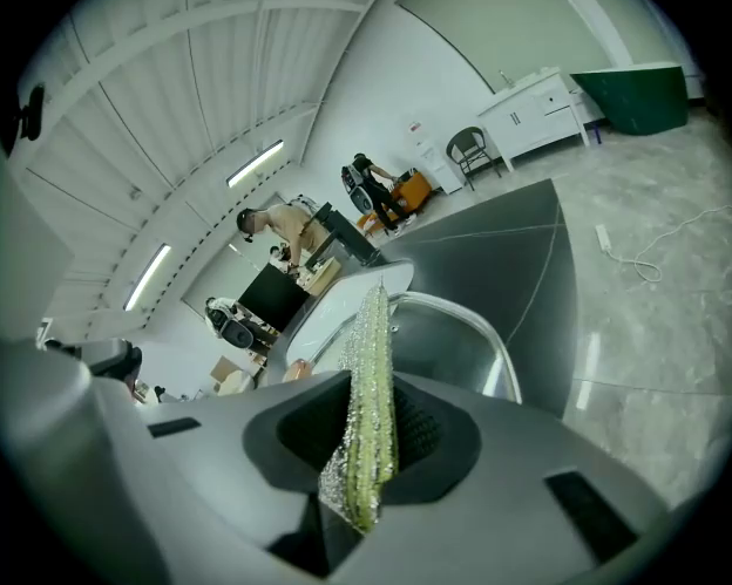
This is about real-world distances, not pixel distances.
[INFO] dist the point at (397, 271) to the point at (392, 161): 3.5 m
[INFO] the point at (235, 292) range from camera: 3.7 m
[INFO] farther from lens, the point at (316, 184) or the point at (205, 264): the point at (316, 184)
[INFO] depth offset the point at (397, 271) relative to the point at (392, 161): -2.5 m
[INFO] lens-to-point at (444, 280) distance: 0.2 m
